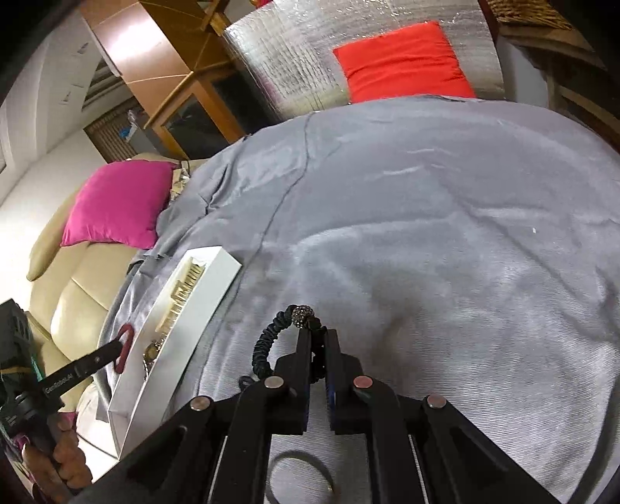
what is distance of the grey cloth @ (x=426, y=232) to the camera
Measure in centimeters. Round it. Tell me briefly.
About 22 cm from the camera.
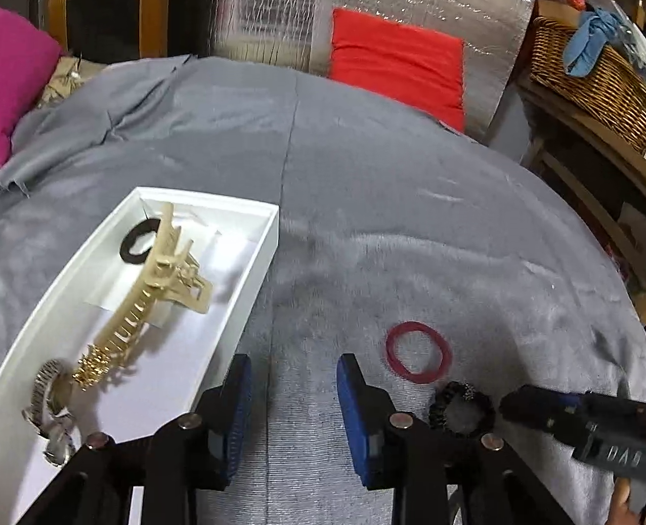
what is distance of the red cushion @ (x=397, y=63) to the camera
Measure in centimeters. Round it. Tell me briefly.
About 71 cm from the camera.
